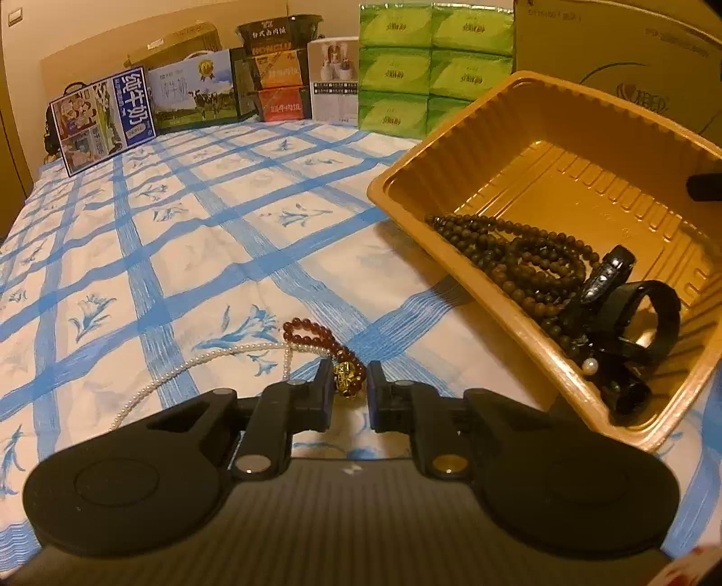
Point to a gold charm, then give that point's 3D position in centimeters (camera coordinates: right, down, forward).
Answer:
(344, 374), at (-0.4, 4.7, 17.2)

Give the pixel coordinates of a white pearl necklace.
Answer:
(187, 366)

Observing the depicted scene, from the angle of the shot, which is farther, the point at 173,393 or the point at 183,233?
the point at 183,233

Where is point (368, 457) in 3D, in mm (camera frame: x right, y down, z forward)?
(7, 81, 143)

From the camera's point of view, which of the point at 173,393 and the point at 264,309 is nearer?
the point at 173,393

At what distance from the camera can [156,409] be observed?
0.160 metres

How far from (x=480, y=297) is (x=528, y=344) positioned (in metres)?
0.038

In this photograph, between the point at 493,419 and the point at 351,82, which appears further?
the point at 351,82

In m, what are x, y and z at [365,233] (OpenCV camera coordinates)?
(0.011, -0.045, 0.293)

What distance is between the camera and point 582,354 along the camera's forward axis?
15.3cm

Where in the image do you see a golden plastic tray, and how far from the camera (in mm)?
(519, 117), 270 mm

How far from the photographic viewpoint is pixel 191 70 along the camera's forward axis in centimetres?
65.9

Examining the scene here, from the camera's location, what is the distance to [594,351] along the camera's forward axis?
0.148 m

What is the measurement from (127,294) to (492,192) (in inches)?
13.24

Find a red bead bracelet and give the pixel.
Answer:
(316, 339)

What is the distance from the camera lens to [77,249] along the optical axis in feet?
1.017

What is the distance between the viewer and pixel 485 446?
0.223ft

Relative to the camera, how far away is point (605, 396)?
11.8cm

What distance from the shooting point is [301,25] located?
0.571 metres

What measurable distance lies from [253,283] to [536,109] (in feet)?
1.003

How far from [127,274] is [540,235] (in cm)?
35.8
